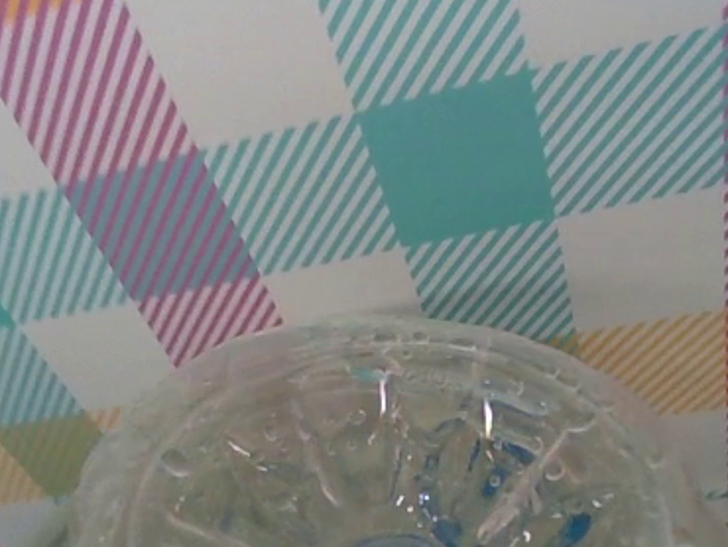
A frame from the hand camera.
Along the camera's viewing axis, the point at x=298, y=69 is 383 millimetres out.
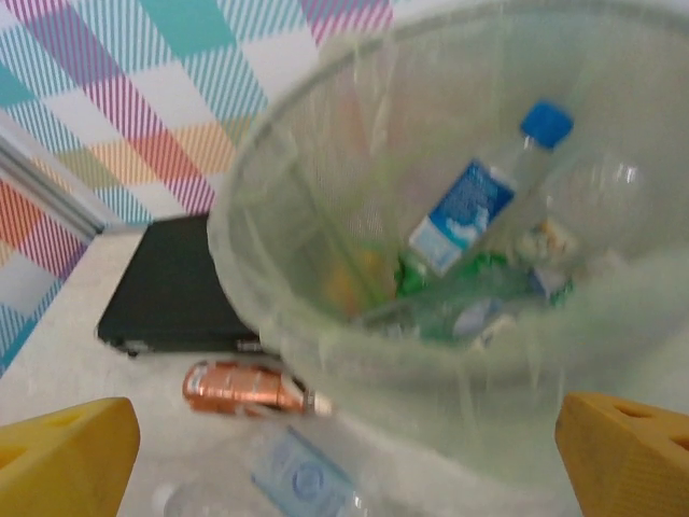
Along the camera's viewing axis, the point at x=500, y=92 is 304 millimetres out.
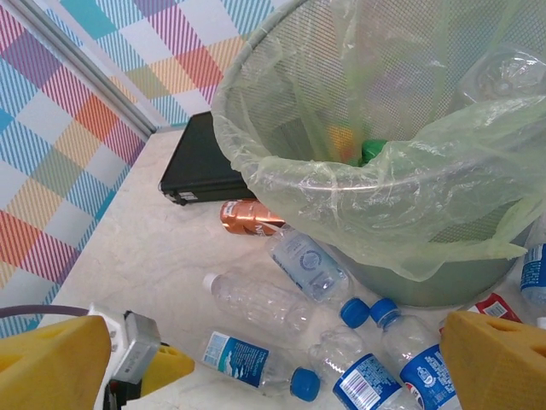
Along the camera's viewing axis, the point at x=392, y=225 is 160 millimetres out.
